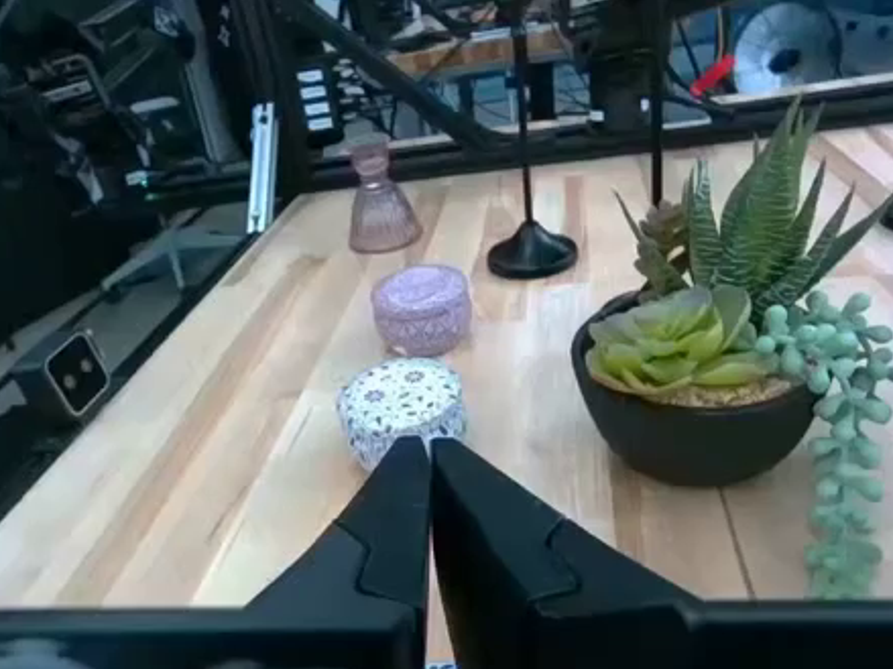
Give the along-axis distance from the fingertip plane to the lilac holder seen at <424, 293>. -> approximately 29.8 cm
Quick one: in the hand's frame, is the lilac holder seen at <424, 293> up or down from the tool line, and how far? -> down 4.8 cm
